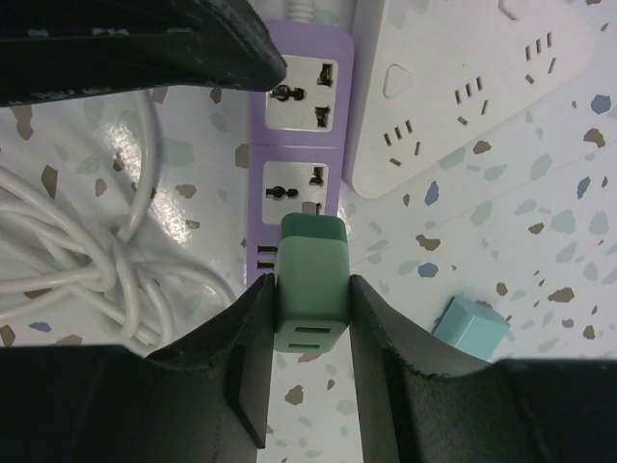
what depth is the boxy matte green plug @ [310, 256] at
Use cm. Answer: 13.9 centimetres.
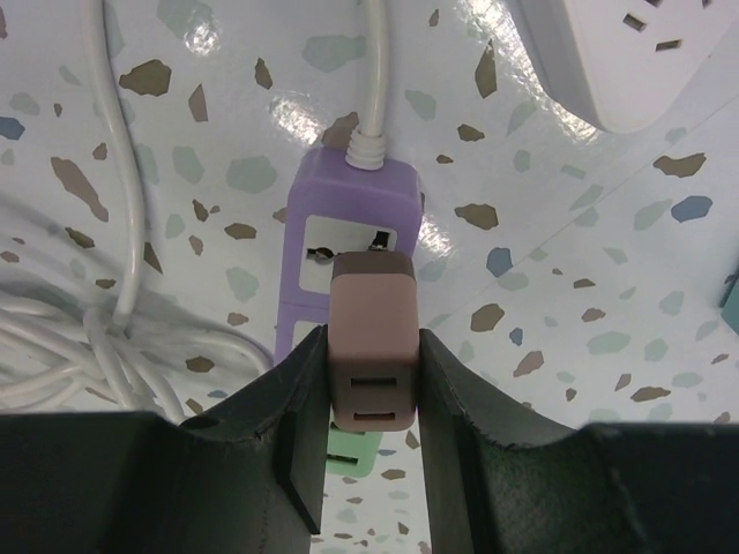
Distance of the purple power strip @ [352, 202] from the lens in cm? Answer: 15.8 centimetres.
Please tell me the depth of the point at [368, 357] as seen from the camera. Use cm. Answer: 12.5 centimetres.
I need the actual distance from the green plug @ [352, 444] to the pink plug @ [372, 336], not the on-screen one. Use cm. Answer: 5.6 centimetres.
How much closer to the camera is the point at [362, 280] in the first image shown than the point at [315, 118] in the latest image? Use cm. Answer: 3.9 centimetres.
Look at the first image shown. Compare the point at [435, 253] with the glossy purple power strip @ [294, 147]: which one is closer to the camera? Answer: The glossy purple power strip @ [294, 147].
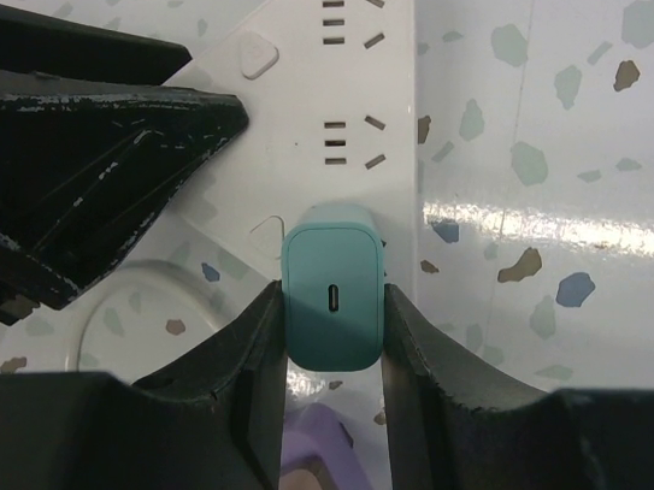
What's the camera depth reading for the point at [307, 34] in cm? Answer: 16.3 centimetres.
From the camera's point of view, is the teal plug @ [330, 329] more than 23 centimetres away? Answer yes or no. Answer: No.
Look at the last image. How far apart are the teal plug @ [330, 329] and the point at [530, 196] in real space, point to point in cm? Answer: 11.0 centimetres.
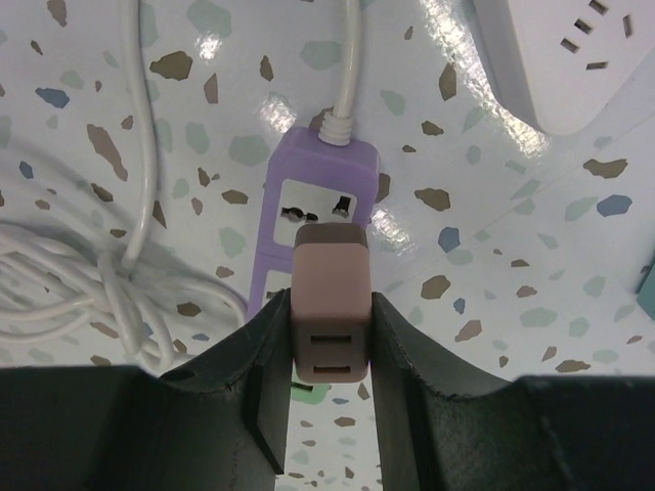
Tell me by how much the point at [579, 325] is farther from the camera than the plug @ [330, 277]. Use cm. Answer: 10.7 centimetres.
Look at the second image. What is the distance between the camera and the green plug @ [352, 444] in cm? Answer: 16.3 centimetres.
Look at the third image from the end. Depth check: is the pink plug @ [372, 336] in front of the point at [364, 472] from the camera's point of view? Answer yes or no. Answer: Yes.
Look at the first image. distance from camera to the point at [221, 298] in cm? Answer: 24.5 centimetres.
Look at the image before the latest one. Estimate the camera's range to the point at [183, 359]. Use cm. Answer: 8.9 centimetres.
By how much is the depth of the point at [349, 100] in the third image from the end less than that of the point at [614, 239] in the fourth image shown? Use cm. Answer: 3.9 centimetres.
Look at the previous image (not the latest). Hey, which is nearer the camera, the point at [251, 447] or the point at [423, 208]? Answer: The point at [251, 447].
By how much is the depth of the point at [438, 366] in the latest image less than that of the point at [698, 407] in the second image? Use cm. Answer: 17.8 centimetres.
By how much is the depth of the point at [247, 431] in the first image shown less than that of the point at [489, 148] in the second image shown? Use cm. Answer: 8.7 centimetres.
